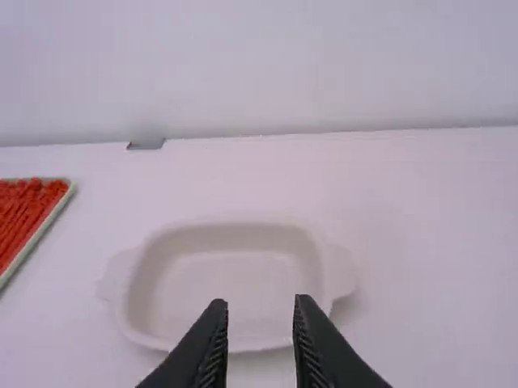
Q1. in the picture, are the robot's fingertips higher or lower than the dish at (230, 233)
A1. lower

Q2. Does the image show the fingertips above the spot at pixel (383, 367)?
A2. yes

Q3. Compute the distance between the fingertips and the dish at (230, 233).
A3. ~26.7 centimetres

